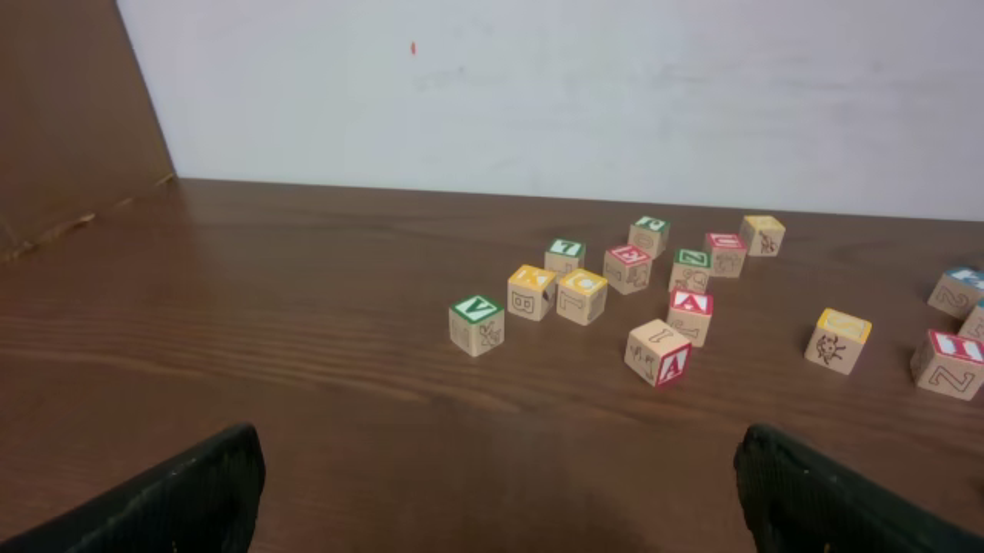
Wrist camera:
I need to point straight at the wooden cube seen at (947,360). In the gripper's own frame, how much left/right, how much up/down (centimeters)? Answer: Shift 29.2 centimeters right and 11.7 centimeters down.
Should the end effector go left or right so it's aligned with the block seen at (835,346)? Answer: Pretty sure it's right.
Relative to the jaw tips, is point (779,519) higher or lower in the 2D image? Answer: Point (779,519) is lower in the 2D image.
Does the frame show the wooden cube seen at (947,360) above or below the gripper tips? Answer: The wooden cube seen at (947,360) appears above the gripper tips in the frame.
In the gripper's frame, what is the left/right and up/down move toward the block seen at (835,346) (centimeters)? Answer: Go 23.5 centimeters right and 12.2 centimeters down.
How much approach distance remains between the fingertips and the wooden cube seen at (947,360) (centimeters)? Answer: 19.3 centimeters in the pointing direction.
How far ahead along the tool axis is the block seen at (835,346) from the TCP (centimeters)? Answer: 21.7 centimeters ahead.
